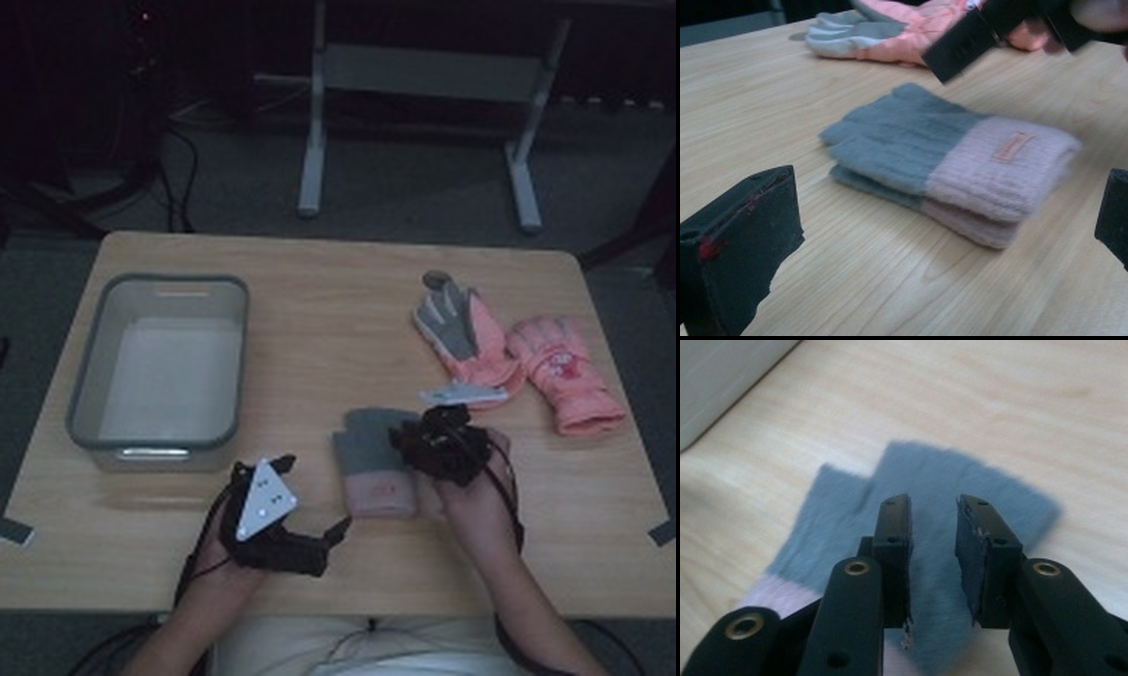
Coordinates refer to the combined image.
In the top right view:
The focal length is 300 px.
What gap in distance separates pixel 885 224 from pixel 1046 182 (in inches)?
3.38

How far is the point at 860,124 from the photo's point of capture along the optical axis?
0.216 metres

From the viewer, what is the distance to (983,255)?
0.488 feet

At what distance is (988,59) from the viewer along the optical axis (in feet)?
1.178

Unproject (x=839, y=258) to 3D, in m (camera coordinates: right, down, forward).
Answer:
(-0.032, 0.045, 0.152)

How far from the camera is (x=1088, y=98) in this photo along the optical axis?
0.273 m

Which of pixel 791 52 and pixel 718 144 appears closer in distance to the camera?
pixel 718 144

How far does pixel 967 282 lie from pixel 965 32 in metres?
0.124

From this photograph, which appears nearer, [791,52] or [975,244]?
[975,244]

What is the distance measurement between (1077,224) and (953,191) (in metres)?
0.073

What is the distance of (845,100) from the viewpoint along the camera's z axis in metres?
0.287

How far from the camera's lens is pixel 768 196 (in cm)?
7.7

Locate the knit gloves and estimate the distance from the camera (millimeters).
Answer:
[952,158], 163 millimeters

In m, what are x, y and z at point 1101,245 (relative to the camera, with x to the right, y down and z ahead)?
(0.101, 0.040, 0.149)

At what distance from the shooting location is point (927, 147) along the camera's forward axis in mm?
177

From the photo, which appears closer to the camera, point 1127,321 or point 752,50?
point 1127,321

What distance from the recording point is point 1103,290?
0.131 meters

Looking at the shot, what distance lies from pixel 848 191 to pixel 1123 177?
14.5 cm
